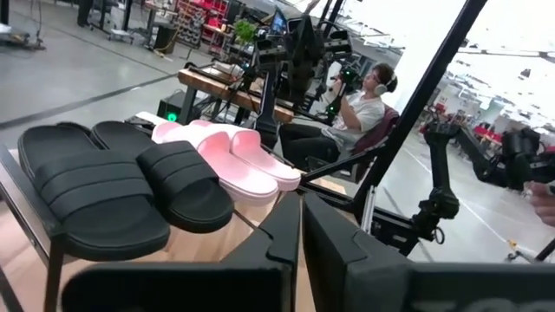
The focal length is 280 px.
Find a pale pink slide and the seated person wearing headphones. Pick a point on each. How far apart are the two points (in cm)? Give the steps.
Pale pink slide: at (247, 150), depth ≈ 56.0 cm
Seated person wearing headphones: at (316, 142), depth ≈ 237.5 cm
Difference across the image ≈ 39.8 cm
Depth difference = 237.5 − 56.0 = 181.5 cm
Distance = √(difference across the image² + depth difference²) = √(39.8² + 181.5²) = 185.8 cm
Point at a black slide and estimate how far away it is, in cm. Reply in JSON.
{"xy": [193, 200], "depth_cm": 36.0}
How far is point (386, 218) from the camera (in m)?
0.925
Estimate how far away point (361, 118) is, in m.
2.216
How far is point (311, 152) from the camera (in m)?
2.408
